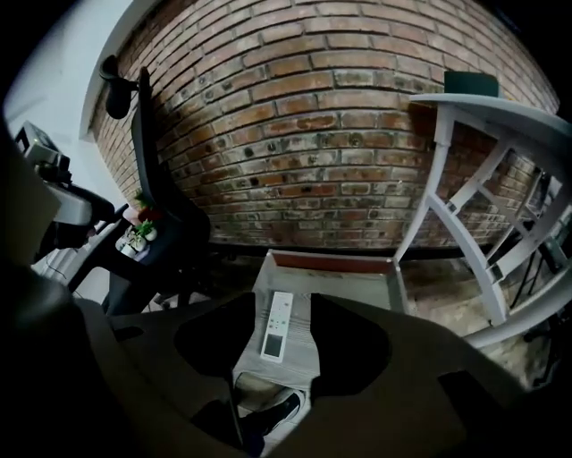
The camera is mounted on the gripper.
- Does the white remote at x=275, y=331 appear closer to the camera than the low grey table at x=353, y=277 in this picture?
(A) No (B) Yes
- (B) Yes
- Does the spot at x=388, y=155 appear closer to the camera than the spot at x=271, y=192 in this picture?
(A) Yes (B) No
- (A) Yes
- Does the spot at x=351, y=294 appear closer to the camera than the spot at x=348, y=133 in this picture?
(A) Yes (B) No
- (A) Yes
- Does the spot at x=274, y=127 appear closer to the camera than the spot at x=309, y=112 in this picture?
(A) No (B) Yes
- (A) No
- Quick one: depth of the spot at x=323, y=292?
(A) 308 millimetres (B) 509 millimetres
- (A) 308 millimetres
